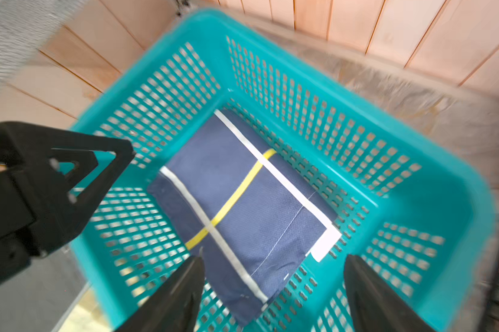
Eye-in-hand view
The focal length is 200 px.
Distance, please: fingertips to the pillowcase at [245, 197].
(1) 8.8 centimetres (2) 17.1 centimetres
(2) 17.1 centimetres
